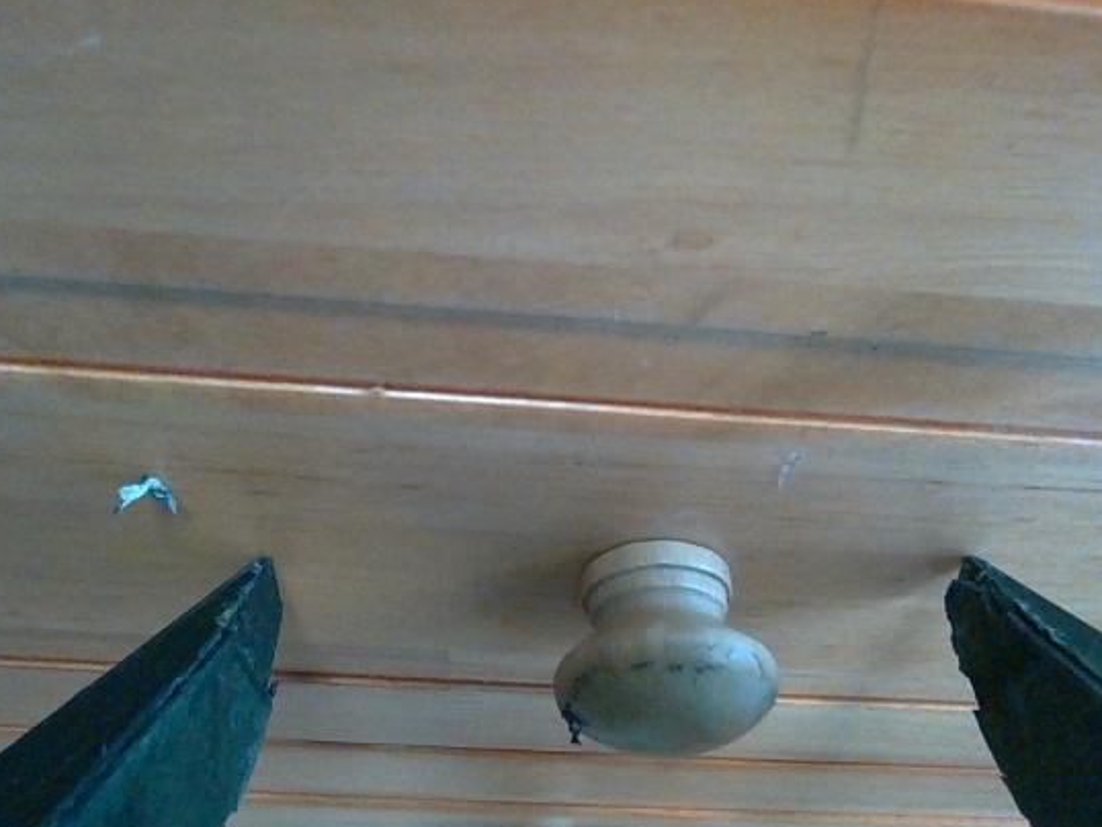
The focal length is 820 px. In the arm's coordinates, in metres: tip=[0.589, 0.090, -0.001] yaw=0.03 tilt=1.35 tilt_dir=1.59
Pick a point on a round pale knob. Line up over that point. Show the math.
Round pale knob: at (666, 656)
Where the gripper would land: (598, 575)
Gap right in the picture: about 0.006 m
Gap up in the picture: about -0.015 m
Picture right, in the arm's axes = (cos(yaw), sin(yaw)) = (cos(0.03), sin(0.03)) = (1.000, 0.030)
Picture up, in the arm's axes = (-sin(yaw), cos(yaw)) = (-0.030, 1.000)
Move = gap right * picture right + gap up * picture up = 0.006 * (1.000, 0.030) + (-0.015) * (-0.030, 1.000) = (0.006, -0.015) m
Goal = tip + move = (0.589, 0.090) + (0.006, -0.015) = (0.595, 0.075) m
Distance to move = sqrt(0.006^2 + (-0.015)^2) = 0.016 m
Lined up before the move (within 0.02 m)? 0.016 < 0.02, so yes
